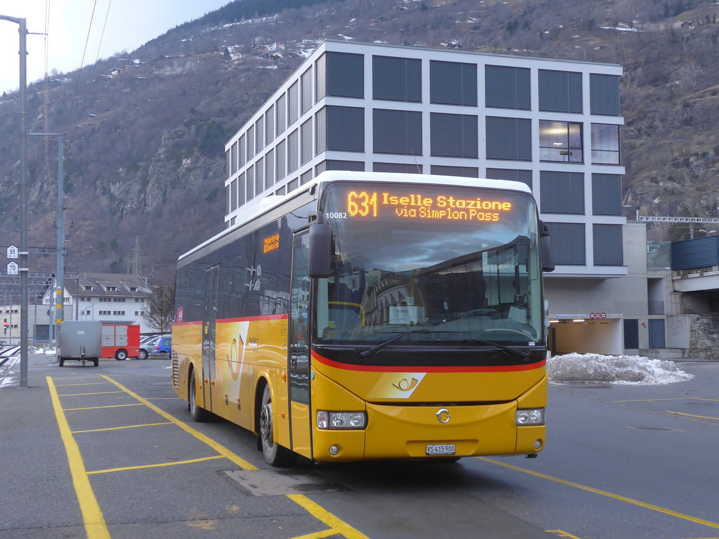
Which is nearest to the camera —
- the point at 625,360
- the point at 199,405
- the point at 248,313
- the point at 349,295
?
the point at 349,295

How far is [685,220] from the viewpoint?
62458 millimetres

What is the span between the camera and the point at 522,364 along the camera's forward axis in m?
8.02

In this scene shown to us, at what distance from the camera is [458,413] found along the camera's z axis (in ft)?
25.8

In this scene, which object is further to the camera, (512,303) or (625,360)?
(625,360)

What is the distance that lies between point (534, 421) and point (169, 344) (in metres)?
47.0

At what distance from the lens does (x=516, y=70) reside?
167ft

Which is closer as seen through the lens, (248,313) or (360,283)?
(360,283)

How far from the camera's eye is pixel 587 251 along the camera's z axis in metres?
50.6

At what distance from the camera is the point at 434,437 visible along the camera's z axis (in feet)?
25.5

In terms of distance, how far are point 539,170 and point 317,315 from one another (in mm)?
44404

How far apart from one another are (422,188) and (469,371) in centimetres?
183

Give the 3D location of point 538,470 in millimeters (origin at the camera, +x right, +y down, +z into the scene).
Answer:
(1998, 2239, 9574)

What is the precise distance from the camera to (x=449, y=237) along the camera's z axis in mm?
8158

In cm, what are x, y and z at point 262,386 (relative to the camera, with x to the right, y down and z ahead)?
(-111, 134, 981)

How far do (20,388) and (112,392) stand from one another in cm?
342

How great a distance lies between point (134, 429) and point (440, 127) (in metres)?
38.3

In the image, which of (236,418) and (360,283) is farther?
(236,418)

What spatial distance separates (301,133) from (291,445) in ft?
145

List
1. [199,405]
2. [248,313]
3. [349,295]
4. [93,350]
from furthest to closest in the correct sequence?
1. [93,350]
2. [199,405]
3. [248,313]
4. [349,295]

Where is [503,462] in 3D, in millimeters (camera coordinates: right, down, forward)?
(1716, 2300, 10237)

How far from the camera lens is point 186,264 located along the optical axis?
15876 millimetres

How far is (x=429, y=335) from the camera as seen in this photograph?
783 centimetres
